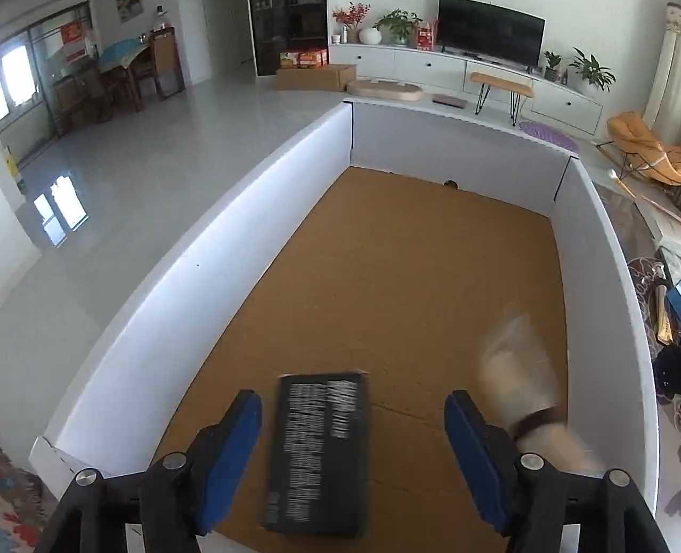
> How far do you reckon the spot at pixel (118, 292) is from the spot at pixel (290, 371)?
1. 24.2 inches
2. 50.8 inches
2
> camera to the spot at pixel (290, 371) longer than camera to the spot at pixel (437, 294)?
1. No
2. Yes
1
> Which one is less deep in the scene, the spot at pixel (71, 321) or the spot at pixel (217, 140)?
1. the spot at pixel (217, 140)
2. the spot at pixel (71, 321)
2
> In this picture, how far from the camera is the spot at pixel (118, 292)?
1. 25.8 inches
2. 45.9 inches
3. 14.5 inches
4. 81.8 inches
2
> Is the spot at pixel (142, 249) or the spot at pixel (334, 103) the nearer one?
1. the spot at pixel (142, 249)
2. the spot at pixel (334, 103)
1
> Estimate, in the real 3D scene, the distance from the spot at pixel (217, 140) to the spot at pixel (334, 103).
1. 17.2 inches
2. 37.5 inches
2
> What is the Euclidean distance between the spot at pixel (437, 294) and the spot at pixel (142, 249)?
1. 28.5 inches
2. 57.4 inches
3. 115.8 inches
2
